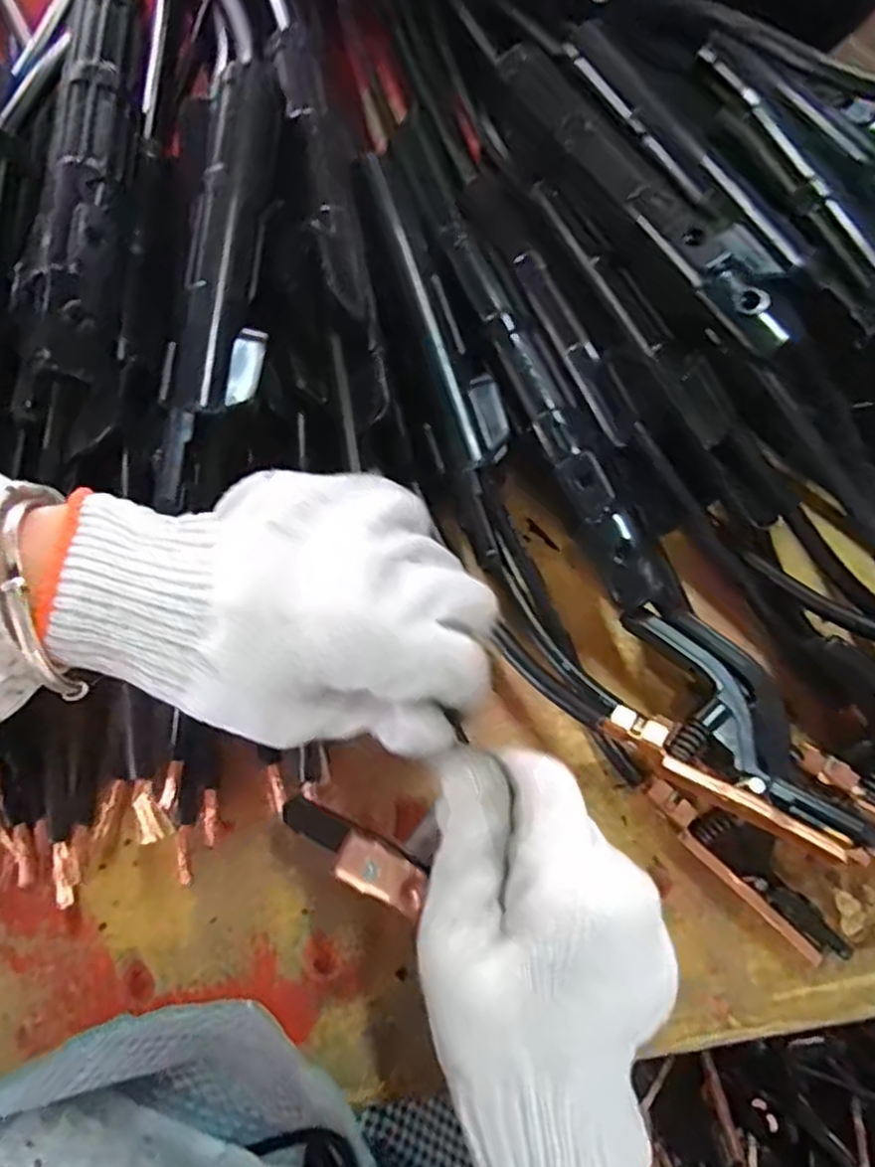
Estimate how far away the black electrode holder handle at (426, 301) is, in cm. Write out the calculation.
Endpoints: (383, 158), (483, 468)
Actual size ≈ 14.7 cm
Size in the image = sqrt((483 - 383)^2 + (468 - 158)^2) = 326 px
Focal length ≈ 710 px
Depth = focal length * actual size / size in the image = 710 * 14.7 / 326 = 32.0 cm
